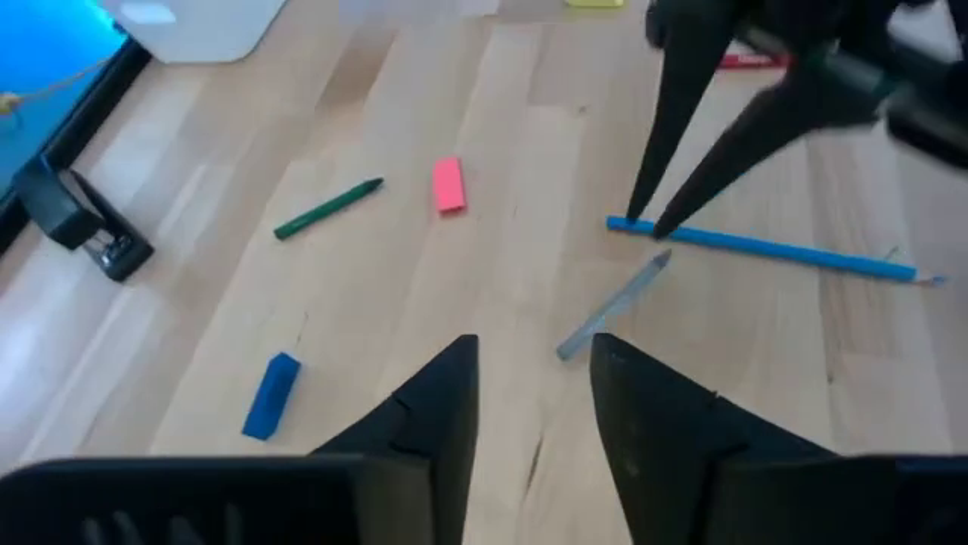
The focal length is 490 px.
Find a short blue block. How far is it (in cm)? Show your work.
Pixel: (266, 409)
Edges: (256, 437), (286, 356)
Span in pixels = sqrt((286 - 256)^2 + (437 - 356)^2) = 86 px
Physical span ≈ 4.8 cm
Distance from the camera = focal length * physical span / span in pixels = 490 * 4.8 / 86 = 27.3 cm
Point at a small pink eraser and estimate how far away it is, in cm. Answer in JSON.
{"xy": [448, 180], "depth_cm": 34.9}
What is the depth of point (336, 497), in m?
0.036
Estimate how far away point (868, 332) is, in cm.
24.9
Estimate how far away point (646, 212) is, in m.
0.309
